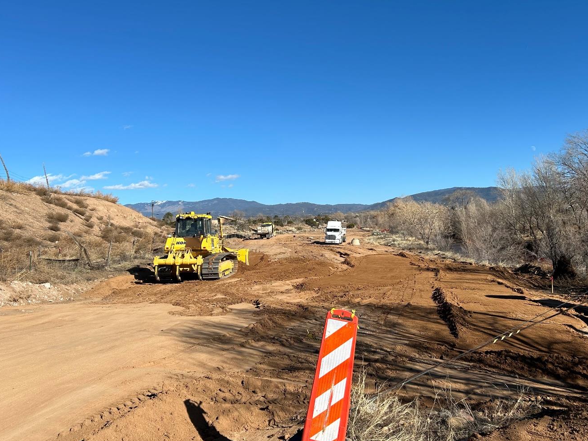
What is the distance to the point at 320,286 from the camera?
17.5m

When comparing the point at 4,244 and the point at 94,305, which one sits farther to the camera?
the point at 4,244

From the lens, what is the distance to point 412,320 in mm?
10962

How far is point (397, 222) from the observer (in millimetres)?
65221

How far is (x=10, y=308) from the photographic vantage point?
12.7 meters

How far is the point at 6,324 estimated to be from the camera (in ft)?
34.3

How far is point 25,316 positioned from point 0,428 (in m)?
7.69

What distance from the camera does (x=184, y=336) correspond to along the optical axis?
931 cm

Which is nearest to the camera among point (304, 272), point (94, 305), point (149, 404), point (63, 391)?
point (149, 404)

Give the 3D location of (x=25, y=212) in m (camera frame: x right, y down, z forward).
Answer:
(-19.68, -0.57, 30.71)

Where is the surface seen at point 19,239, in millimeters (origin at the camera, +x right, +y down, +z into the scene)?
(-16244, 1155, 24774)

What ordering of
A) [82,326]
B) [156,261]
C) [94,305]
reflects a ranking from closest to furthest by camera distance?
[82,326]
[94,305]
[156,261]

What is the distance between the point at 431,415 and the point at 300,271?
17124 millimetres

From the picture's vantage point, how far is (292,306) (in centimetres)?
1281

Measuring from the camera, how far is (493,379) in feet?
21.2

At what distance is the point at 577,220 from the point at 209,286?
2011 cm

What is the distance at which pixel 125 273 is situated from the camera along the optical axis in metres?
19.4

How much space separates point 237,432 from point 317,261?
2250 cm

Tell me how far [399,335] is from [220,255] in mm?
11492

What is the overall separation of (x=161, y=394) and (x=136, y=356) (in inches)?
101

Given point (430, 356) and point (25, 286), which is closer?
point (430, 356)

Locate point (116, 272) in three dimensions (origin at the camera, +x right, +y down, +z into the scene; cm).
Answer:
(-820, 242, 1936)

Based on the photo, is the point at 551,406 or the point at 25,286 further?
the point at 25,286
